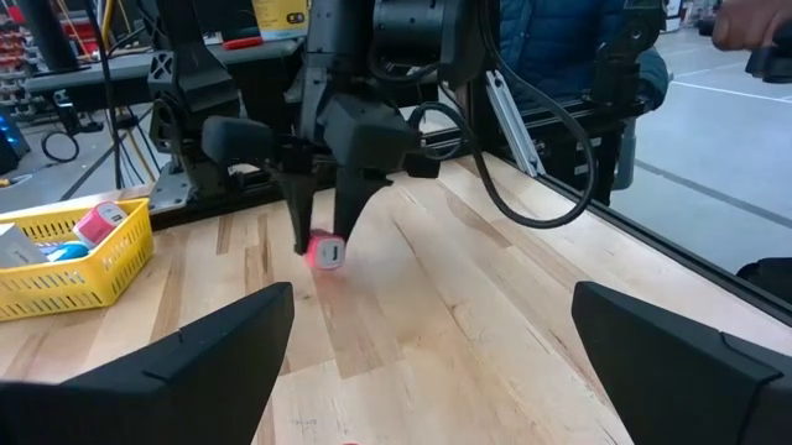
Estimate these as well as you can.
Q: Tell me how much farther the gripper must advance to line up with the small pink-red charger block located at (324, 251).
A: Around 211mm
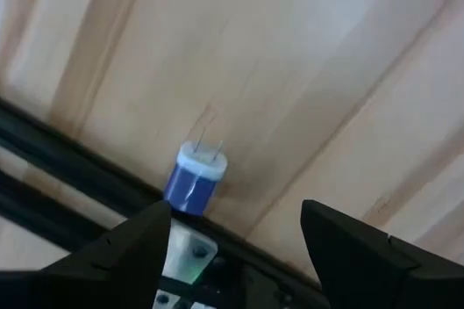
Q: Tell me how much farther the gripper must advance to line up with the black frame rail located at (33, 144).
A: Around 79mm
